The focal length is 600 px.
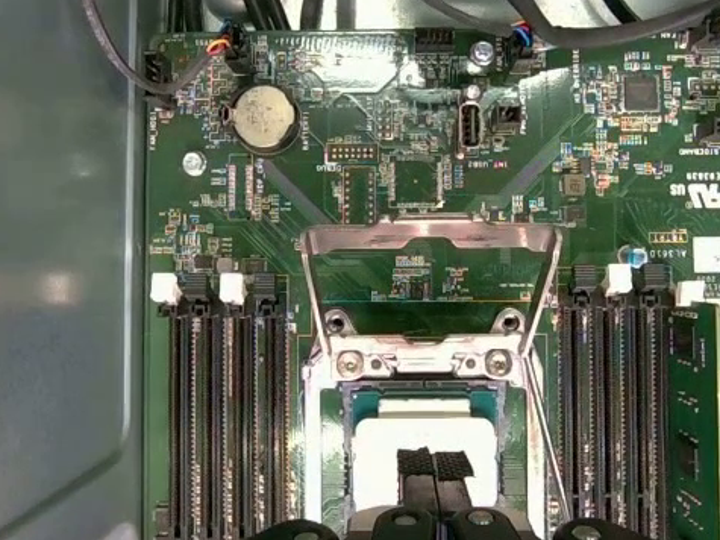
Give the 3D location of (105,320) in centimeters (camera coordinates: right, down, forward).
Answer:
(-7.5, 1.5, 18.1)

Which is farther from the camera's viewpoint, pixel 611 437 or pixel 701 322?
pixel 611 437

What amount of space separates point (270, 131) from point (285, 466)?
0.11 metres

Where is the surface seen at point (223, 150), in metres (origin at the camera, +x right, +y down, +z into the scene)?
(-0.045, -0.039, 0.198)

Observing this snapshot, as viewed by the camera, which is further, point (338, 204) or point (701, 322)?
point (338, 204)

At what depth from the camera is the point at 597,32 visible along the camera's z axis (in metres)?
0.18

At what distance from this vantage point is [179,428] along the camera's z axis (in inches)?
7.72

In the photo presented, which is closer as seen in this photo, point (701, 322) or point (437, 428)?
point (701, 322)

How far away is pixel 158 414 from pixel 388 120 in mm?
120

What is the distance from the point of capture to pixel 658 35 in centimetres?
18.8

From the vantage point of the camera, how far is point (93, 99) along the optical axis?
173 millimetres

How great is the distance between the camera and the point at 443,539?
115 millimetres

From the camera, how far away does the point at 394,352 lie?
187 millimetres

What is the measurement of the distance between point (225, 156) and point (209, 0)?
6.3 centimetres

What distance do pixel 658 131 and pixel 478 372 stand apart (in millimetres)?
98

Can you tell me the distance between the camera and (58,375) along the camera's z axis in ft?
0.52

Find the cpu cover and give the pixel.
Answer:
(429, 235)

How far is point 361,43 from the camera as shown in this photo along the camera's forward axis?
0.19m
